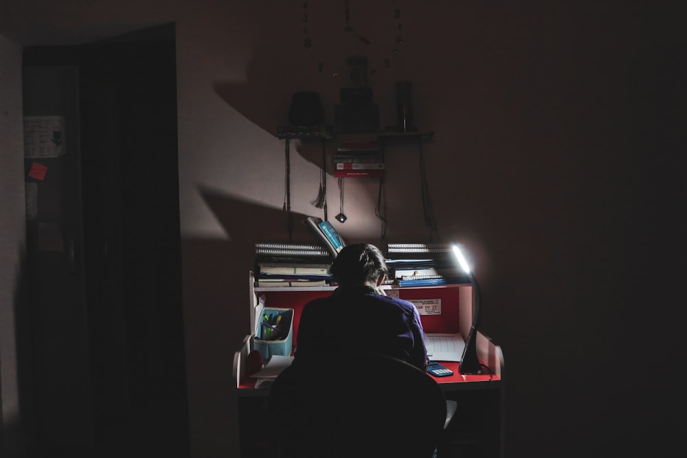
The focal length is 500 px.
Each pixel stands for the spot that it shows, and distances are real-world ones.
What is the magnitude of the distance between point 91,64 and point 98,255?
3.65 feet

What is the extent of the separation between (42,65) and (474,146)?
2.43 m

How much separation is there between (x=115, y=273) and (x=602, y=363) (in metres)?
2.75

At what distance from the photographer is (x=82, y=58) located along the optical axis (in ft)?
9.51

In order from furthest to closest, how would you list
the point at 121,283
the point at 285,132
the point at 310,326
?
the point at 121,283 > the point at 285,132 > the point at 310,326

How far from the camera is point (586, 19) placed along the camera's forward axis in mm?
2549

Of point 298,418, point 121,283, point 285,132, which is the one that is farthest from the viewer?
point 121,283

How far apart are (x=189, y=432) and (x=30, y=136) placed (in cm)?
179

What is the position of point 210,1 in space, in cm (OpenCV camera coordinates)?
(-67, -116, 254)

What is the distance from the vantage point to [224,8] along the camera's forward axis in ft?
8.36

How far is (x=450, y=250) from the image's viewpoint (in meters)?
2.35

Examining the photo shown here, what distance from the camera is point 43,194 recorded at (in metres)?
2.70

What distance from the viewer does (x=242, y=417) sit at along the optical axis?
1.97 metres

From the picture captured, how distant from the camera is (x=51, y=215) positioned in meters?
2.71

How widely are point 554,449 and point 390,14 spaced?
2414mm

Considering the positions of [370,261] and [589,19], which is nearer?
[370,261]

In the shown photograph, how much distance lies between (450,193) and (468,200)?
10cm

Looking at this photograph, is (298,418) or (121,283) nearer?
(298,418)

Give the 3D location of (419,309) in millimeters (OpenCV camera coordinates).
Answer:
(373, 395, 2467)

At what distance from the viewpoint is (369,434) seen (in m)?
1.30

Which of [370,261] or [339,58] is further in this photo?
[339,58]

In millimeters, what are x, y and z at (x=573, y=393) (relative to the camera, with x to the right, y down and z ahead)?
(1205, 861, 2631)

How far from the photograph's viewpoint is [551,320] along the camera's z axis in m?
2.62
